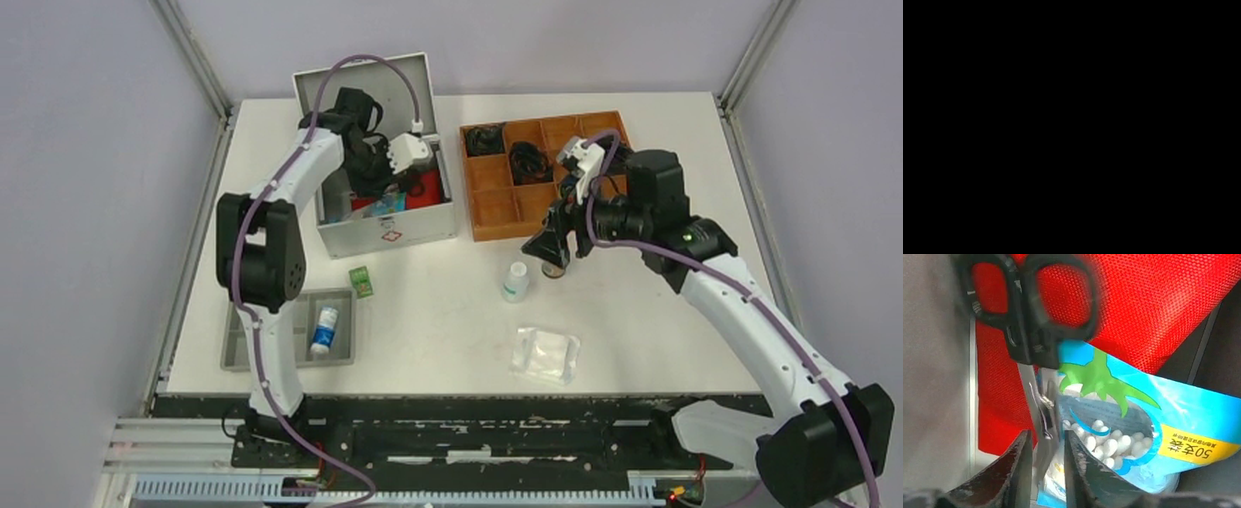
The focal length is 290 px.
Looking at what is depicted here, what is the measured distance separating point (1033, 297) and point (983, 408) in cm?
9.8

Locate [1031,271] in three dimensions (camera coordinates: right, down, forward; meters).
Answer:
(-0.016, -0.043, 0.116)

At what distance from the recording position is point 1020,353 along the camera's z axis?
12.9 centimetres

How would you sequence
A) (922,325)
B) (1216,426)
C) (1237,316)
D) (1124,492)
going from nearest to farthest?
(1124,492)
(1216,426)
(922,325)
(1237,316)

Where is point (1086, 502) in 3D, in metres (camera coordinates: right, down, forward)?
(0.003, 0.027, 0.063)

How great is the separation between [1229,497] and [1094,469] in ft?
0.197

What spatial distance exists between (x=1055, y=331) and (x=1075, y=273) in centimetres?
2.4

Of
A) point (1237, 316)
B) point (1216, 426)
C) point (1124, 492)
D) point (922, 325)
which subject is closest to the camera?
point (1124, 492)

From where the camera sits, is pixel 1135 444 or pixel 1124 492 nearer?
pixel 1124 492

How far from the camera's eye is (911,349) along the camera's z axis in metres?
0.126

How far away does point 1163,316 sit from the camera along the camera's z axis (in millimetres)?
119

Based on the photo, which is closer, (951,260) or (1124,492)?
(1124,492)

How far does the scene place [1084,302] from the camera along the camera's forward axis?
120 millimetres

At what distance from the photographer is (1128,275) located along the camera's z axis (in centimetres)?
11.6

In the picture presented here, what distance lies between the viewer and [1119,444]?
12.9cm

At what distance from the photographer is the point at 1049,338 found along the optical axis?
4.85 inches

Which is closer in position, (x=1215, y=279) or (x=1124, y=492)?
(x=1124, y=492)

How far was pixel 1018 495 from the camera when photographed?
2.99 inches

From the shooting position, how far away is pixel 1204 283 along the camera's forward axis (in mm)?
116

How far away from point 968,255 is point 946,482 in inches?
5.66

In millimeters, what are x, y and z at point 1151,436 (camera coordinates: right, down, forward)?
(32, 22, 118)

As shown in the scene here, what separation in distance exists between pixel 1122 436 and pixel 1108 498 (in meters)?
0.063

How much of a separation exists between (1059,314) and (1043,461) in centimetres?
8.1
